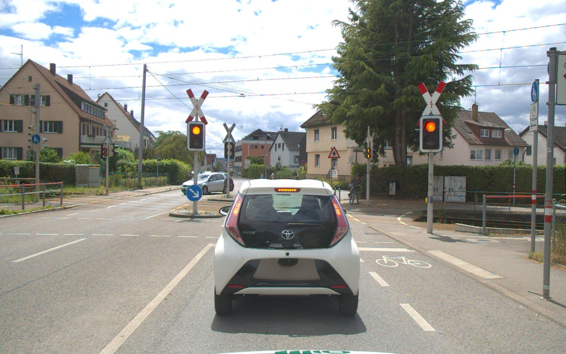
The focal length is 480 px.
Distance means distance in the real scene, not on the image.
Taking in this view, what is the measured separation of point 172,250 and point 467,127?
57.2 m

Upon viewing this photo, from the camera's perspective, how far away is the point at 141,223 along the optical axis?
14489 mm

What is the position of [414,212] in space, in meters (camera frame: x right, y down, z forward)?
(6.02, 1.74, 22.56)

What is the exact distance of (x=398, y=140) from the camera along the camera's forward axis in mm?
28352

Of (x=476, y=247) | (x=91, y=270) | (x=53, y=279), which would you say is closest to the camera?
(x=53, y=279)

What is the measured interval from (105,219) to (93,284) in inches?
382

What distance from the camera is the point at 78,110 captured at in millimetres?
54720

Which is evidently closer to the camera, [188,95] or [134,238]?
[134,238]

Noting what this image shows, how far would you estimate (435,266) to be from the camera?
27.5ft

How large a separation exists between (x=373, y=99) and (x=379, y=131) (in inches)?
168

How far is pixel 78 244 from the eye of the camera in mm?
10224

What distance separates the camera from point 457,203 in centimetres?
2604

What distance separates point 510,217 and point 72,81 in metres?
59.6

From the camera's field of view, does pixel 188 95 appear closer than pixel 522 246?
No

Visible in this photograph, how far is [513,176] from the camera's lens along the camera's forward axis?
2555 centimetres

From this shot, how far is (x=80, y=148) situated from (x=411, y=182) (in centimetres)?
4031

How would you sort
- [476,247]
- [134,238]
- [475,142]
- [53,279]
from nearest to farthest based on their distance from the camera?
[53,279], [476,247], [134,238], [475,142]

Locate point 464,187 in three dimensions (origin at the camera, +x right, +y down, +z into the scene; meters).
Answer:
(9.74, 0.72, 26.19)

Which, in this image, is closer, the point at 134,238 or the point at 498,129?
the point at 134,238

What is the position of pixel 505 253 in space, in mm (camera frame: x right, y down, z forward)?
(4452, 1543, 9713)

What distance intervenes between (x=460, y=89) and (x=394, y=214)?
843 centimetres

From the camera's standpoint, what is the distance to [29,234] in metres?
12.0

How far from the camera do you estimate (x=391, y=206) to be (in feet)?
81.4
